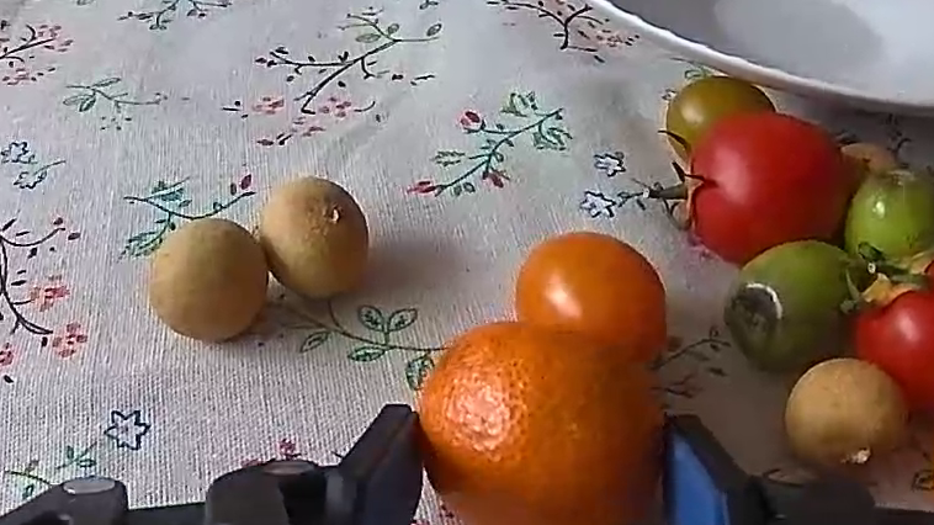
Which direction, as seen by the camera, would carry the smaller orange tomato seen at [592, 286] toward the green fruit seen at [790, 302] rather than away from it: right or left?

right

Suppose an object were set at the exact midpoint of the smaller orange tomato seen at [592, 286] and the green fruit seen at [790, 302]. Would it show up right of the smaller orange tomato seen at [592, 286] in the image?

yes

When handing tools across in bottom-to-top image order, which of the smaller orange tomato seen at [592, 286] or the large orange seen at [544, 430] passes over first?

the large orange

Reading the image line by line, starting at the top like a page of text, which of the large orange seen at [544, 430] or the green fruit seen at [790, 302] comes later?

the large orange

